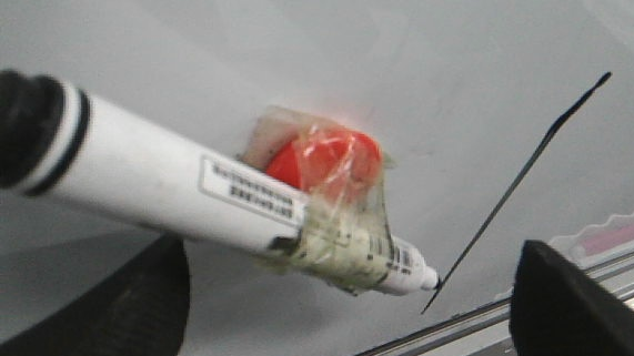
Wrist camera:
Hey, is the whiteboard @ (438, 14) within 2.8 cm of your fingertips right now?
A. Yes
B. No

B

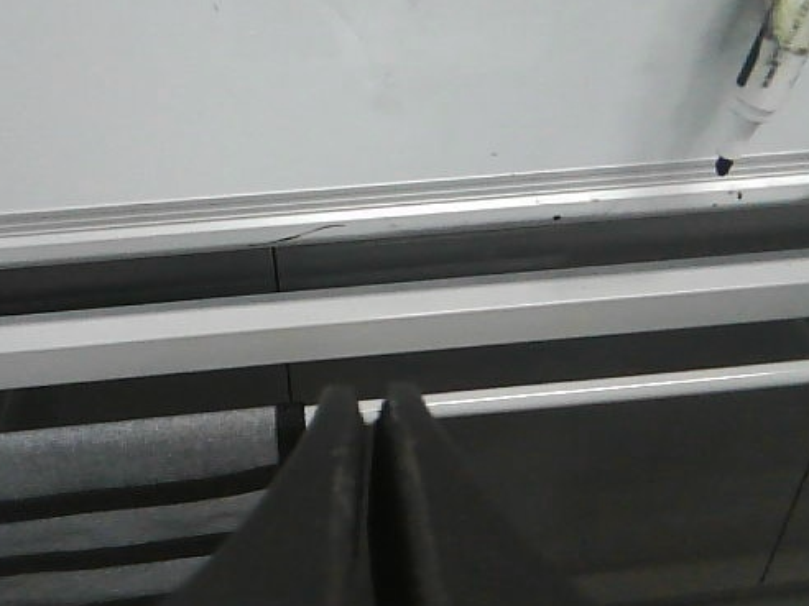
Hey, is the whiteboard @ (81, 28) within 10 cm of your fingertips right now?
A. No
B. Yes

A

